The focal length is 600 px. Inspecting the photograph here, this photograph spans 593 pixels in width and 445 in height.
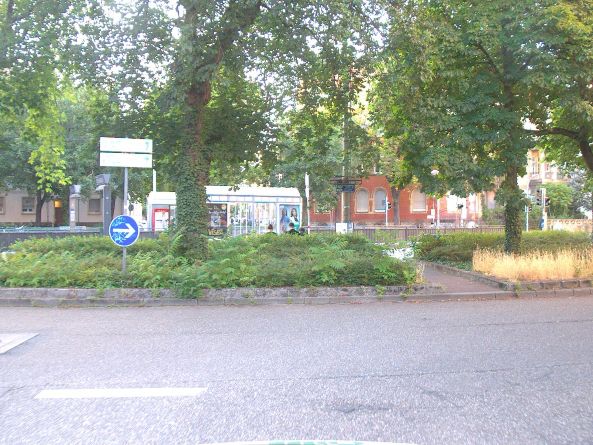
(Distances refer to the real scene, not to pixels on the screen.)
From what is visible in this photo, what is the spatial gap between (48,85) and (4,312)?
7260 millimetres

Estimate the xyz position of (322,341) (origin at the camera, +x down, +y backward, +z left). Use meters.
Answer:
(1.42, -7.51, -0.33)

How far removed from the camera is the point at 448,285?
13.1 metres

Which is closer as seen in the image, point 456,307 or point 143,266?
point 456,307

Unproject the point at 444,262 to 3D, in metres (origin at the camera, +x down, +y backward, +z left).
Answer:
(1.08, -17.12, -4.22)

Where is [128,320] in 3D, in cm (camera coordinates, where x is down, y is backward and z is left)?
(146, -934, 264)

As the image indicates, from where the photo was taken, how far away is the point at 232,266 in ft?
38.6

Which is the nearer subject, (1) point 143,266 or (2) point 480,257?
(1) point 143,266

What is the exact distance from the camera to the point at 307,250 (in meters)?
14.0

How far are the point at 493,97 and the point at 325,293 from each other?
23.7 ft

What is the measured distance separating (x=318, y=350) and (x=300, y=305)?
4.06 m

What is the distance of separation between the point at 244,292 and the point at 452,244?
30.1ft

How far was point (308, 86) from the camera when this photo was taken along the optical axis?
56.6 ft

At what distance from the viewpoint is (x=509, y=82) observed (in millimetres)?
16175

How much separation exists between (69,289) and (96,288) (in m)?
0.50

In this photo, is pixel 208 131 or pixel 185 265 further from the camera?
pixel 208 131

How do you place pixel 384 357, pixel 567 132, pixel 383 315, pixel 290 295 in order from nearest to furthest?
pixel 384 357, pixel 383 315, pixel 290 295, pixel 567 132

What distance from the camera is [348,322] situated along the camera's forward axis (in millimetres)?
8998

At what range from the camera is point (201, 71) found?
11.0m

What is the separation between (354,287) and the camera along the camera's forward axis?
11892mm

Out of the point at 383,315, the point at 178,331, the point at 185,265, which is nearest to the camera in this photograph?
the point at 178,331

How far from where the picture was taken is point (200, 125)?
13.6 meters

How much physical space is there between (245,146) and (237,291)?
4420 mm
